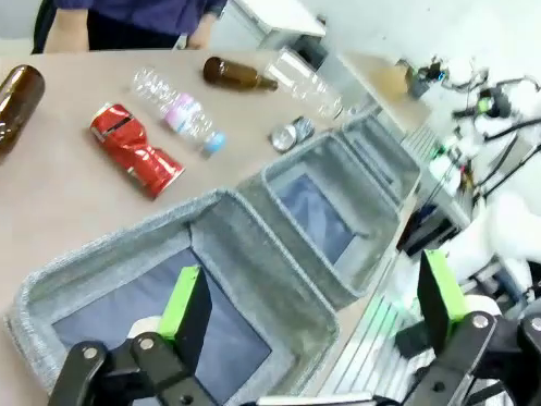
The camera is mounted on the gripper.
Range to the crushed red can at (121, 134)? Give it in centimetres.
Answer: Depth: 45.7 cm.
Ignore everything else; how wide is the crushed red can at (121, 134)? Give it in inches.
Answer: 1.9 in or so.
